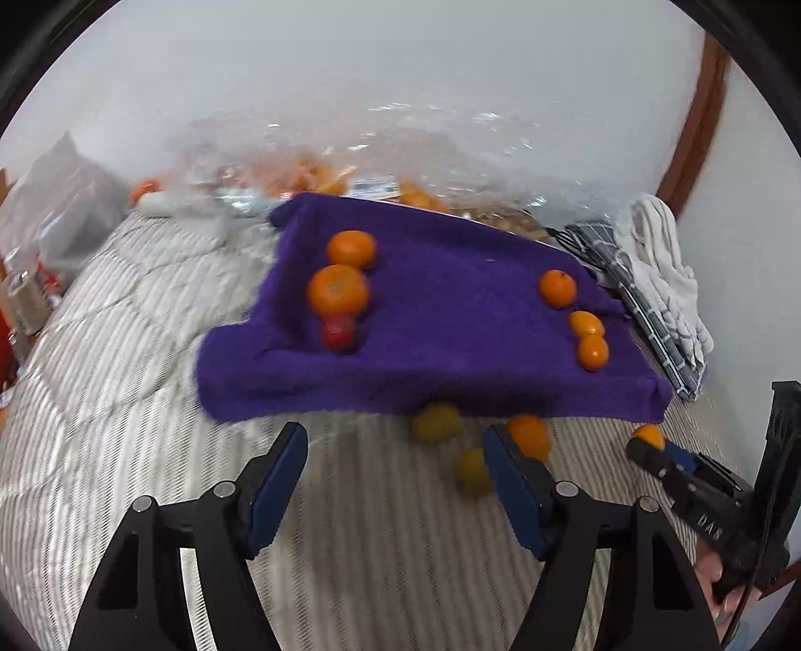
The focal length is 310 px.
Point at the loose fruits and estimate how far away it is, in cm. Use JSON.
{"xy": [436, 423], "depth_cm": 16.1}
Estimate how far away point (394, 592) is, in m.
0.11
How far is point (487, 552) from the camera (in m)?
0.13
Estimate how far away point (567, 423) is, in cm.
20.5
